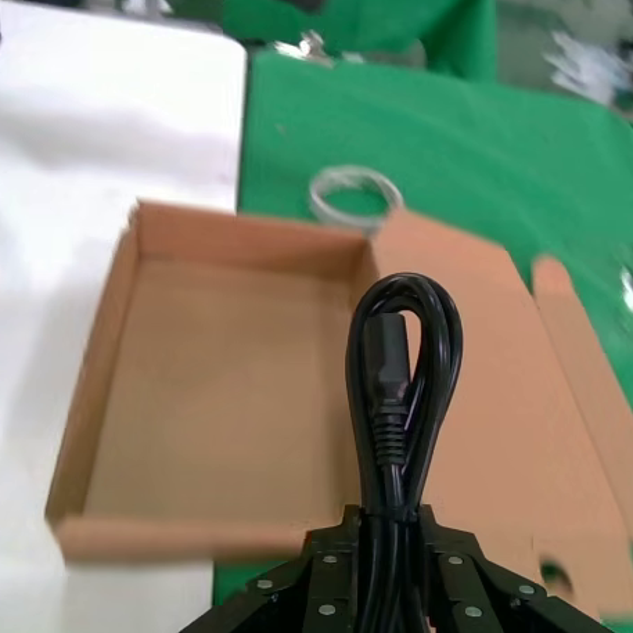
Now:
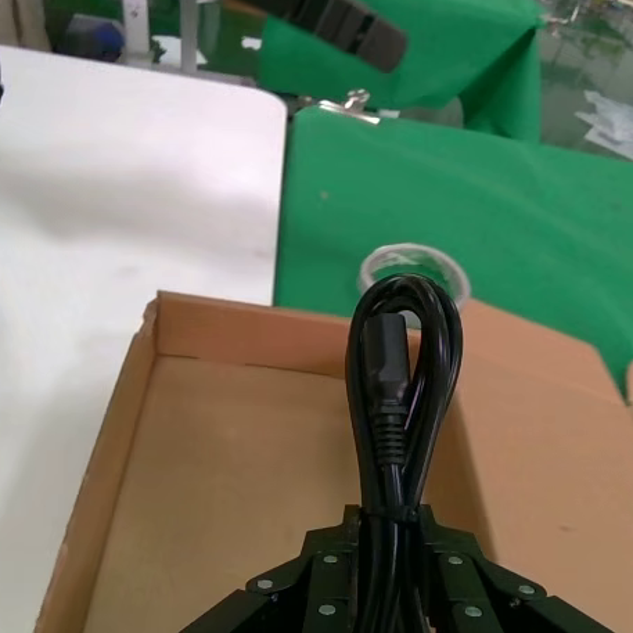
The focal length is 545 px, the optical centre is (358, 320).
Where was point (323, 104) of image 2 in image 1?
[281, 47]
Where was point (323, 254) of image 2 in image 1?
[278, 177]
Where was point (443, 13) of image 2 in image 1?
out of view
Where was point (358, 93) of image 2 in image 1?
[309, 35]
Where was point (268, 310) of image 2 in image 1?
[227, 214]
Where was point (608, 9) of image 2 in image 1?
out of view
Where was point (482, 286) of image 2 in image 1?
[416, 203]
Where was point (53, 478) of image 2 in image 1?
[63, 343]
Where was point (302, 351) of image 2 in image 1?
[258, 249]
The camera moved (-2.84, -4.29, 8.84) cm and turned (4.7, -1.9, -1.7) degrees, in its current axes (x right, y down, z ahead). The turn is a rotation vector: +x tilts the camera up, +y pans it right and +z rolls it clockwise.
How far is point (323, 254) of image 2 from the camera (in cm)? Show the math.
Match in image 1: (278, 177)
Lens distortion: small
Corrected for the turn = (278, 177) rotated by (-4.7, 1.9, 1.7) degrees = (301, 222)
Disparity in y = 222 - 254 = -32 px
Pixels from centre = 222 - 320 = -98 px
Depth = (focal length * move down - pixels from centre * move ahead) / disparity = (545 * (-4.29) - (-98) * 8.84) / (-32) = (-2338.05 - (-866.32)) / (-32) = -1471.73 / (-32) = 46.0 cm
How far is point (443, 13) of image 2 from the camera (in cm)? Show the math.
Match in image 1: out of view, so can't triangulate
Depth ≈ 112.7 cm
